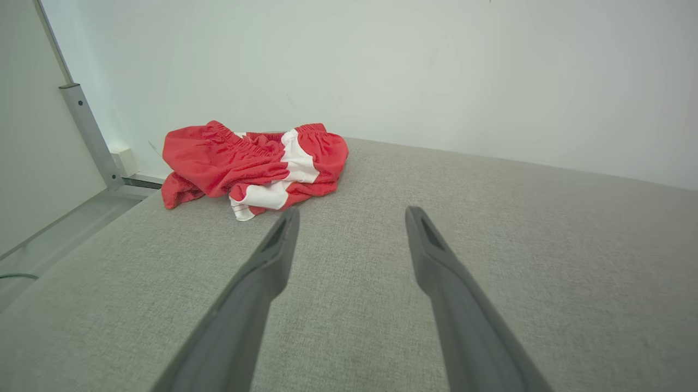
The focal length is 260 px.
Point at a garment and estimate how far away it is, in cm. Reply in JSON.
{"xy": [272, 169], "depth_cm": 28.7}
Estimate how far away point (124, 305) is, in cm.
20.1
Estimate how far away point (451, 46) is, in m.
0.52
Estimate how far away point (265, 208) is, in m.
0.28
